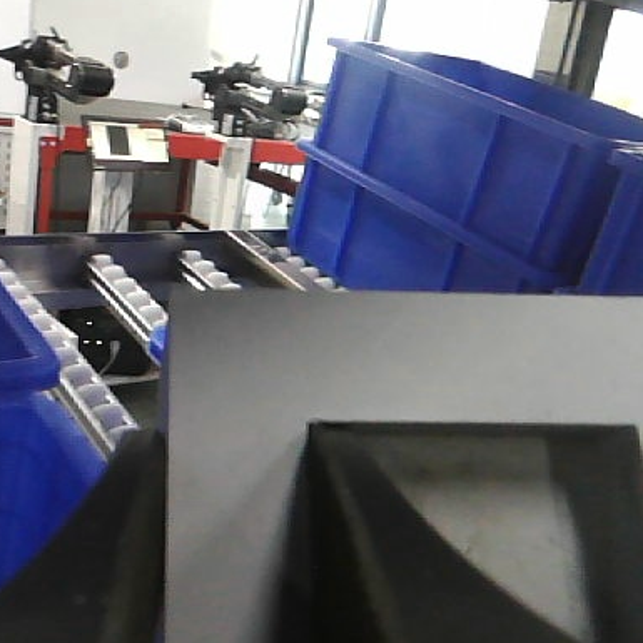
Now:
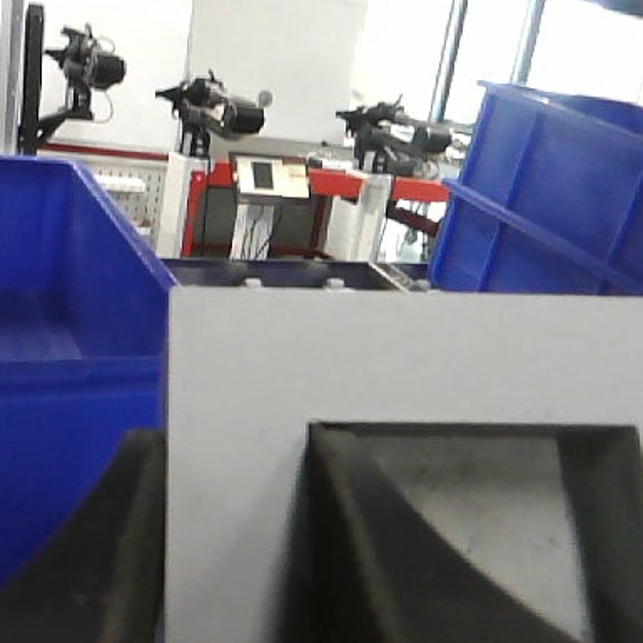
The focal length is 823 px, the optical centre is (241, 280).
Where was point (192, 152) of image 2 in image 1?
[39, 117]
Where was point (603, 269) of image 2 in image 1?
[458, 232]
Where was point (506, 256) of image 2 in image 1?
[363, 220]
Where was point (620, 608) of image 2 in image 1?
moved
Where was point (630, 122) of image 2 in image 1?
[478, 81]
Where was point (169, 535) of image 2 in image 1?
moved
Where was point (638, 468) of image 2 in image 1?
moved
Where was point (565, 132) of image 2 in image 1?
[416, 92]
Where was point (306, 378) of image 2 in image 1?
moved
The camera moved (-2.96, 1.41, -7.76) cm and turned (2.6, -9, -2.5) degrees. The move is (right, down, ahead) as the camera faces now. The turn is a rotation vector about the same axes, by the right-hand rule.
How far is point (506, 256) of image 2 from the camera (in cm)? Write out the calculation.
Match in image 1: (363, 220)
Lens distortion: small
With the camera's turn undone = (363, 220) rotated by (-2.6, 9, 2.5) degrees = (501, 264)
Disparity in y = 264 - 256 = 8 px, too small to triangulate
Depth ≈ 119.8 cm
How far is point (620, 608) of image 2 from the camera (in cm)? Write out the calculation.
Match in image 1: it moved, so can't triangulate
Depth ≈ 13.3 cm
